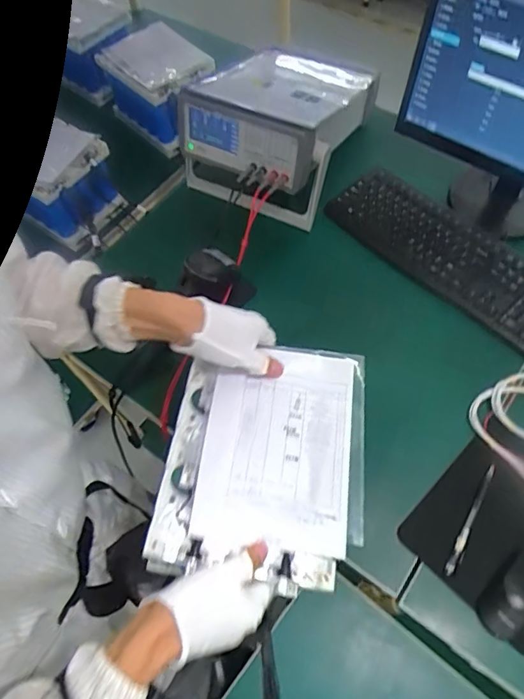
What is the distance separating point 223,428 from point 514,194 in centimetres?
68.4

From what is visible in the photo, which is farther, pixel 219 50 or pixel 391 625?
pixel 219 50

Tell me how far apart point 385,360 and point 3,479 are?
1.954 ft

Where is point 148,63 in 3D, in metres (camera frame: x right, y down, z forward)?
(-0.259, -0.654, 1.135)

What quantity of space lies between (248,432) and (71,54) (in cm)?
126.0

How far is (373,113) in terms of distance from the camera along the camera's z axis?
1.02m

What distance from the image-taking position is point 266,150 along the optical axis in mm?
808

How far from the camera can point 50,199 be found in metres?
0.96

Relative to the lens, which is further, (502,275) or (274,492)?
(502,275)

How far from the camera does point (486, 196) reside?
89.2cm

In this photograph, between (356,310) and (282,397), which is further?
(356,310)

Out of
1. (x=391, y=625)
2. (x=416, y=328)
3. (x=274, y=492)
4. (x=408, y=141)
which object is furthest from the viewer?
(x=408, y=141)

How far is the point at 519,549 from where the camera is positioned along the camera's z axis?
0.61 metres

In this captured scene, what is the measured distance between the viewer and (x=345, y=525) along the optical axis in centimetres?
46.5

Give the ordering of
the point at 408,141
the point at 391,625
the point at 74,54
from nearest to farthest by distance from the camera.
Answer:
the point at 391,625 < the point at 408,141 < the point at 74,54

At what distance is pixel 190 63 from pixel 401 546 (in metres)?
1.06

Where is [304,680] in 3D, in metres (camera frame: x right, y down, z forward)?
(0.055, 0.430, 0.645)

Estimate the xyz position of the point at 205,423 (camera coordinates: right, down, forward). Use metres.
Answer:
(-0.059, 0.077, 0.516)

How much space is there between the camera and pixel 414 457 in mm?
712

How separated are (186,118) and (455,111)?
18.04 inches

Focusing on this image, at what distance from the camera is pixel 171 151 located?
122.6 cm

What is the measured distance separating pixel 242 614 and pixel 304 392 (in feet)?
0.73

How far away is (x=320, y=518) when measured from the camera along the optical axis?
0.47 meters
